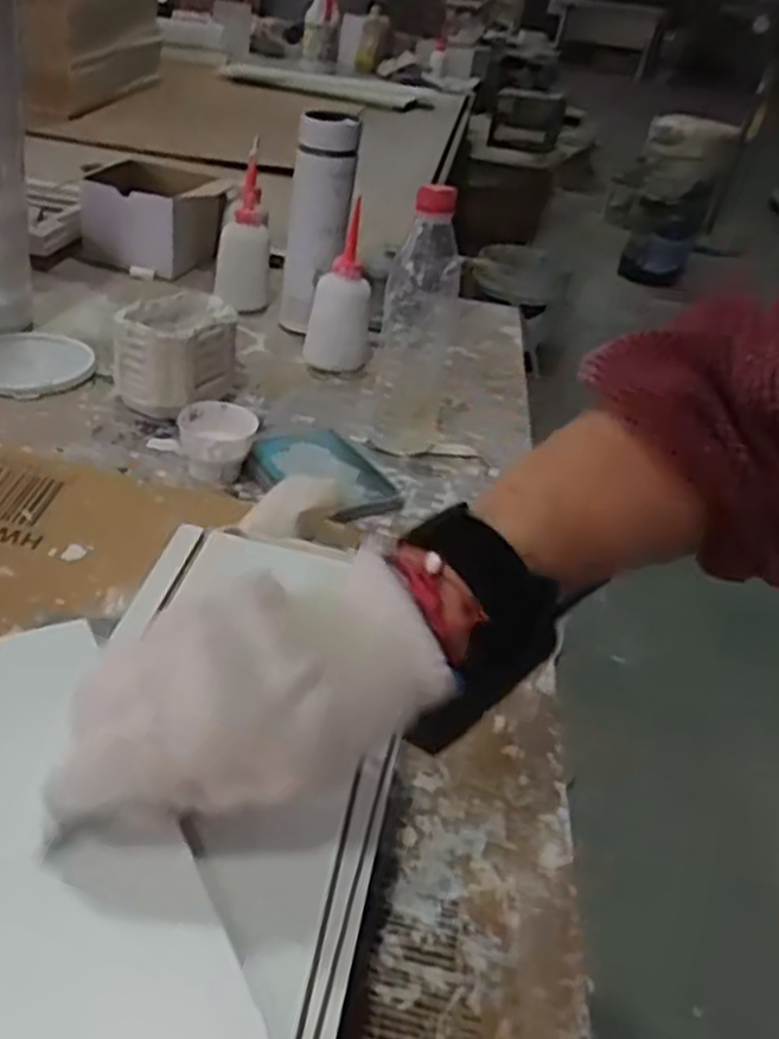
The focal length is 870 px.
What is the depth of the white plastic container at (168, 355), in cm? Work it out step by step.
Opposite edges: (175, 292), (175, 418)
True span ≈ 11.7 cm
Apparent span = 418 − 292 = 126 px
Distance from the camera = focal length × true span ÷ apparent span = 870 × 11.7 ÷ 126 = 80.8 cm
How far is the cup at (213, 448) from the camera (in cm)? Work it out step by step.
Opposite edges: (216, 400), (216, 485)
True span ≈ 7.1 cm
Apparent span = 485 − 400 = 85 px
Distance from the camera = focal length × true span ÷ apparent span = 870 × 7.1 ÷ 85 = 72.7 cm
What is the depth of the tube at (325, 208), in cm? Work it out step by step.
Opposite edges: (332, 111), (305, 333)
True span ≈ 23.7 cm
Apparent span = √((332 − 305)² + (333 − 111)²) = 224 px
Distance from the camera = focal length × true span ÷ apparent span = 870 × 23.7 ÷ 224 = 92.0 cm
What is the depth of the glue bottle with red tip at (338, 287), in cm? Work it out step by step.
Opposite edges: (355, 196), (349, 373)
True span ≈ 18.1 cm
Apparent span = √((355 − 349)² + (373 − 196)²) = 177 px
Distance from the camera = focal length × true span ÷ apparent span = 870 × 18.1 ÷ 177 = 89.0 cm
